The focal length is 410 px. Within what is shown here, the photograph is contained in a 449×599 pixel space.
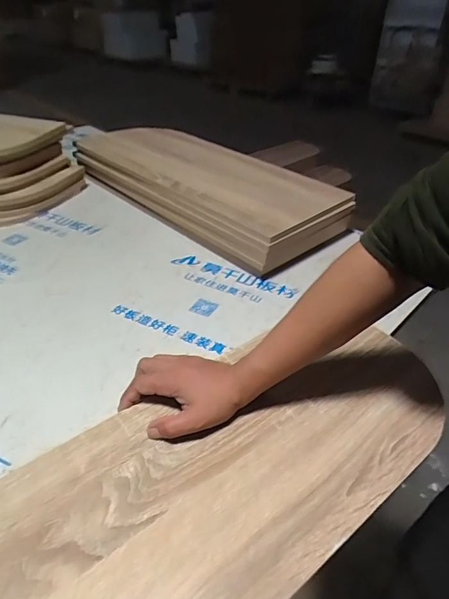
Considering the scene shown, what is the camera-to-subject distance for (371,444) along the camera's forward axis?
428 mm

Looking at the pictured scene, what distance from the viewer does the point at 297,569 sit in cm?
33.4

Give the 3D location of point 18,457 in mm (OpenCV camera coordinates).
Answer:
(-208, 160, 419)

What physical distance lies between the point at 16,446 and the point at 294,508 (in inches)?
11.32

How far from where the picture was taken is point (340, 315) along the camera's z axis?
38.2cm

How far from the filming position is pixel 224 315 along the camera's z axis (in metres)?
0.606

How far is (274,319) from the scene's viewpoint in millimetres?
603

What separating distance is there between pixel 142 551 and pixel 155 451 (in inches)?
3.58

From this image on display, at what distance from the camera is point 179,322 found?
1.920 ft

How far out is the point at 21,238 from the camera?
76.6 centimetres

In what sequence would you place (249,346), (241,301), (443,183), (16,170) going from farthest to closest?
(16,170), (241,301), (249,346), (443,183)

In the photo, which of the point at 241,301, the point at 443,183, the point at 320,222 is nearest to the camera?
the point at 443,183

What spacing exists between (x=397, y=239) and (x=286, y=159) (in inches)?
86.41

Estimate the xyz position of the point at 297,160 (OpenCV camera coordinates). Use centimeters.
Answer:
(42.5, -81.4, 241.5)

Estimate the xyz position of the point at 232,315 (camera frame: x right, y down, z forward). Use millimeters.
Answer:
(12, 24, 607)

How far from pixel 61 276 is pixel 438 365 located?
1397mm

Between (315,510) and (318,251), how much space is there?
485mm

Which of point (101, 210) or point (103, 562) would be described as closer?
point (103, 562)

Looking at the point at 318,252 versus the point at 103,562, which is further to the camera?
the point at 318,252

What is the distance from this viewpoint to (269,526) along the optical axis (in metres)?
0.360

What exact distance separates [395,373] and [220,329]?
233mm

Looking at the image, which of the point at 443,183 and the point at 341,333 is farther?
the point at 341,333

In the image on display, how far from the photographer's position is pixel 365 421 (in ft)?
1.477
